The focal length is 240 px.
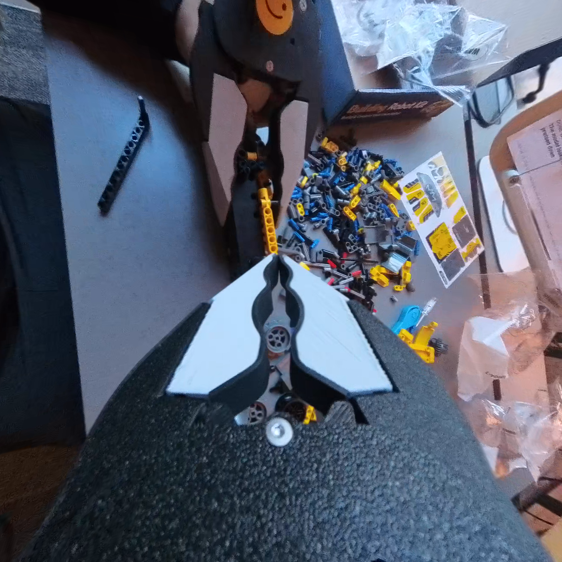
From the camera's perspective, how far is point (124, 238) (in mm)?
224

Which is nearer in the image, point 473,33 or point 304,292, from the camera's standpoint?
point 304,292

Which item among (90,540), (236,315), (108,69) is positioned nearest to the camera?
(90,540)

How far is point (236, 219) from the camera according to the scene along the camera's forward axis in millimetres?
199

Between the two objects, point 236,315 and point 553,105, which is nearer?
point 236,315

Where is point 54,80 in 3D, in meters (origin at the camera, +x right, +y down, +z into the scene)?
(-0.201, -0.178, 0.210)

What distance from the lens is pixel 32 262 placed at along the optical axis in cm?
26.2

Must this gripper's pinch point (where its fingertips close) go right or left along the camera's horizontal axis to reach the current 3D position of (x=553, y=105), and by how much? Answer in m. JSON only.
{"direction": "right", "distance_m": 0.343}

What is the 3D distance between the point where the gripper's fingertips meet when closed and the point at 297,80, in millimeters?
135

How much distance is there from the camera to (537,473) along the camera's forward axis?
1.161ft

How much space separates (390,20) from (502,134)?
21.6 centimetres

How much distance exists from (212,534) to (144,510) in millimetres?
13

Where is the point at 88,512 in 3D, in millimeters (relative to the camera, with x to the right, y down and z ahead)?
(-33, 40, 41)

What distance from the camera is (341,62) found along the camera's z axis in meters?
0.258

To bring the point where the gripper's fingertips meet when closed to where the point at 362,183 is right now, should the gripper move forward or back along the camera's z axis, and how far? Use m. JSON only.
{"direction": "forward", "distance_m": 0.171}

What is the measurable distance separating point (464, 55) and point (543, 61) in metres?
0.152

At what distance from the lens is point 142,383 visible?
0.065 metres

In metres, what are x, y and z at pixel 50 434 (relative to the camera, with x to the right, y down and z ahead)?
(-0.272, 0.181, 0.278)

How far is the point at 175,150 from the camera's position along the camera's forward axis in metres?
0.244

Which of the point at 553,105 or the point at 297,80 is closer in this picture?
the point at 297,80

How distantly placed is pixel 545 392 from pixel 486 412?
0.143 m

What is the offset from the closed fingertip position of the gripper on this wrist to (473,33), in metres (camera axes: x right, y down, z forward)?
(0.234, -0.287, 0.134)

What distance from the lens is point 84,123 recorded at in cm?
21.6

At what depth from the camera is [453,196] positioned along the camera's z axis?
1.316 feet

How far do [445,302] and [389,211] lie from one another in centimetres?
17.9

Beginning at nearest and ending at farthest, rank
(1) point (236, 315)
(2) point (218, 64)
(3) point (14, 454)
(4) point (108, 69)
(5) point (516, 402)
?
1. (1) point (236, 315)
2. (2) point (218, 64)
3. (4) point (108, 69)
4. (5) point (516, 402)
5. (3) point (14, 454)

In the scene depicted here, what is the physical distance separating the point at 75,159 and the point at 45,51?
9.6cm
